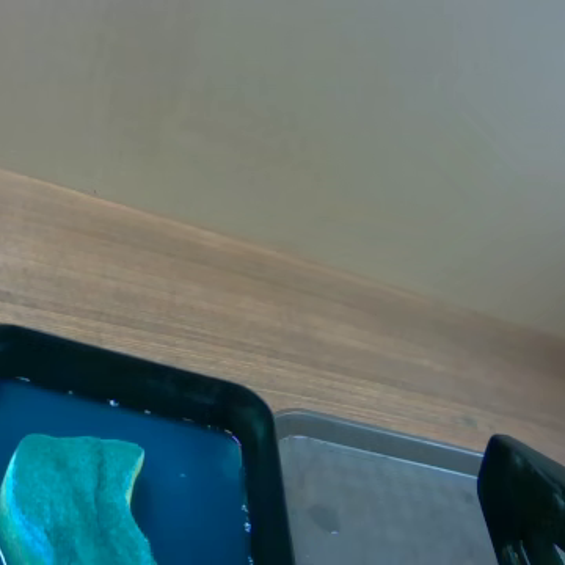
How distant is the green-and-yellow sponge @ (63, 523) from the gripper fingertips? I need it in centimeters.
Around 16.2 centimeters.
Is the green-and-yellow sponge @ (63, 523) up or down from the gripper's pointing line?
Down.
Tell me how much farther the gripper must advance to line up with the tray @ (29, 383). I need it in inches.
Around 7.2 inches.
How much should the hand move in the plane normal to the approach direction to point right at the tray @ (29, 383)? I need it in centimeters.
12.3 centimeters left; 12.1 centimeters down.
